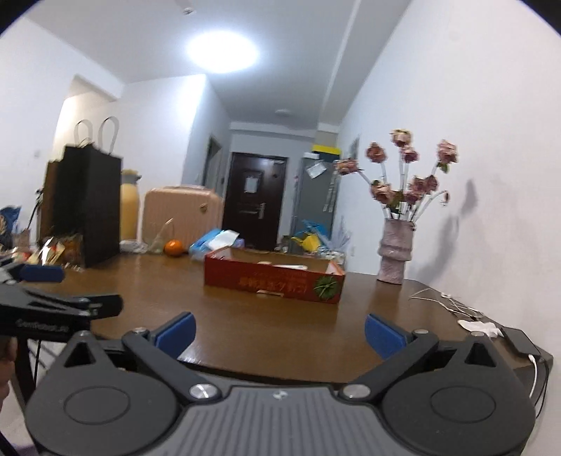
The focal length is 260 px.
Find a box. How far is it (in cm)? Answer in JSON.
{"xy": [232, 268], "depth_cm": 59.4}
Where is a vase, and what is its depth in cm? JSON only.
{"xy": [396, 244], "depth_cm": 89.9}
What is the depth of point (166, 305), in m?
0.438
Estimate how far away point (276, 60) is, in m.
2.448
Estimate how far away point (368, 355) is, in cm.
36.1
